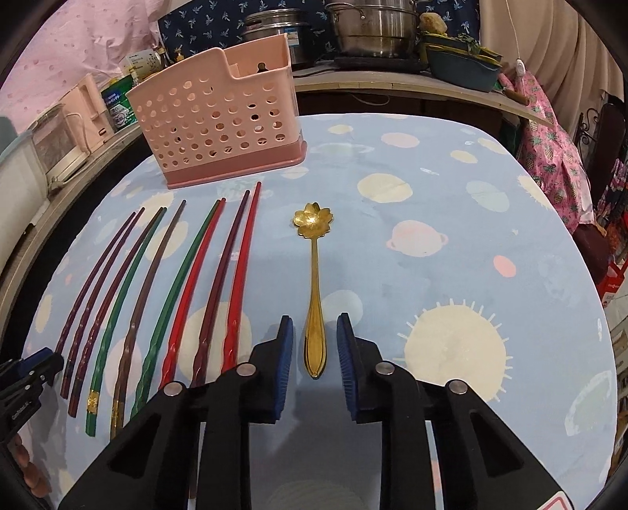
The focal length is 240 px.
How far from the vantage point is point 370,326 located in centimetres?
12.5

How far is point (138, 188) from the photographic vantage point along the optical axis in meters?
0.292

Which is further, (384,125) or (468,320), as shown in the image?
(384,125)

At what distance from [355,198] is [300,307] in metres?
0.103

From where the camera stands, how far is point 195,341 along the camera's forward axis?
0.132 meters

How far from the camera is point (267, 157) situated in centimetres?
23.7

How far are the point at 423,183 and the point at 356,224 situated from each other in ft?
0.278

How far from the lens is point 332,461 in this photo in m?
0.085

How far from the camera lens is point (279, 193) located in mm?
212

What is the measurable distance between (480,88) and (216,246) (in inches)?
29.65

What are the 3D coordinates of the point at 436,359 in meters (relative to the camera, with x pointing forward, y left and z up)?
(0.107, -0.062, -0.049)

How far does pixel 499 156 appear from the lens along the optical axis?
229mm

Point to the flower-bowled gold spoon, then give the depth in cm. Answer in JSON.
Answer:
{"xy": [314, 290], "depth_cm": 14.3}

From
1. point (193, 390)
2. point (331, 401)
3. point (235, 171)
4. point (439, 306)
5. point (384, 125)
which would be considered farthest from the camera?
point (384, 125)

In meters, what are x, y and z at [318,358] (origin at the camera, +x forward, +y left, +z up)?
(0.115, -0.002, -0.047)

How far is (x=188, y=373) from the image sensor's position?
11.9 cm

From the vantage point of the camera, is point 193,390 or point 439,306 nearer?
point 193,390

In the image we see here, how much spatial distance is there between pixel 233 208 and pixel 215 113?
0.104 meters
